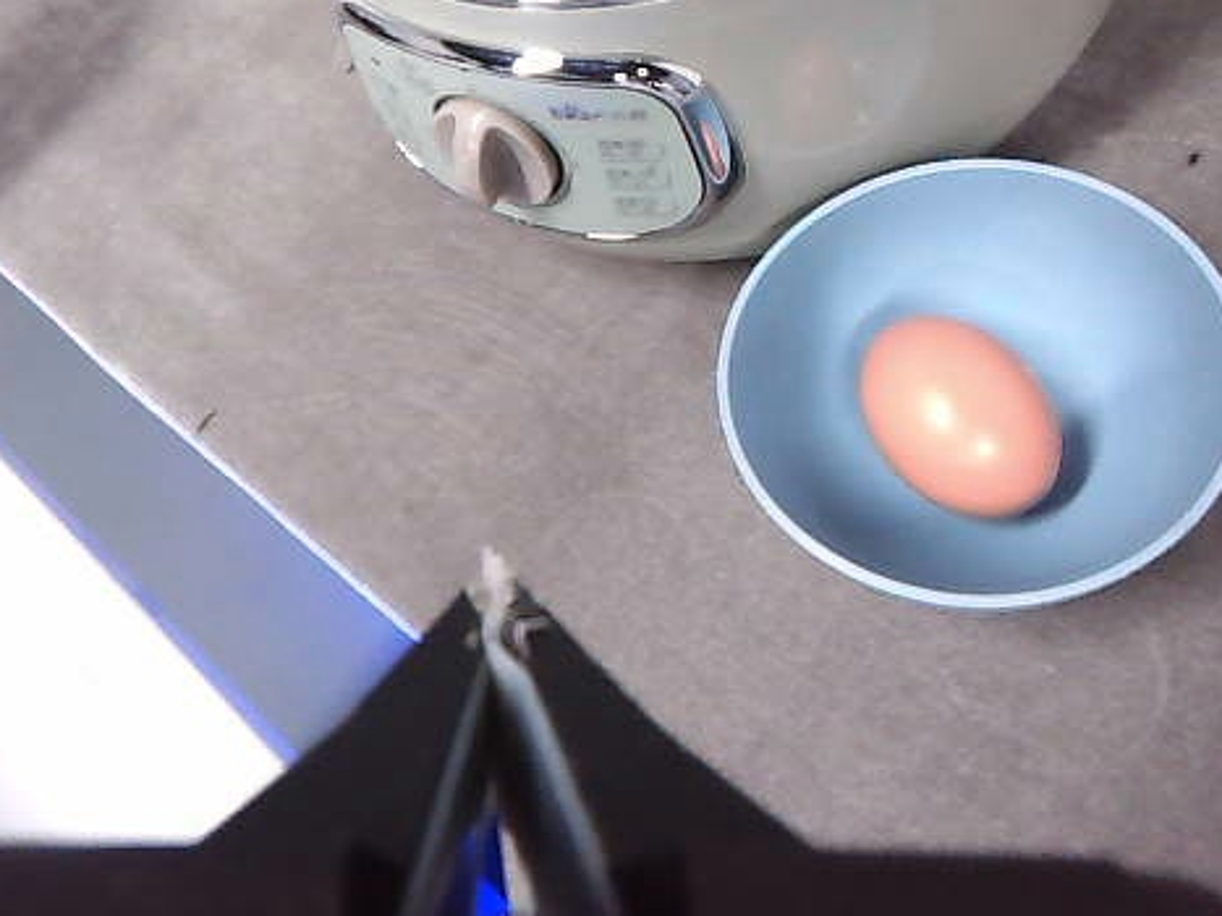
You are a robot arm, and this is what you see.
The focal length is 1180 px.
- Would pushing the steamer at <739, 56> away from the brown egg at <964, 414> send it rightward in this image?
- no
- Would a robot be mistaken if it reported that the brown egg at <964, 414> appears left of the steamer at <739, 56> in the camera image?
- yes
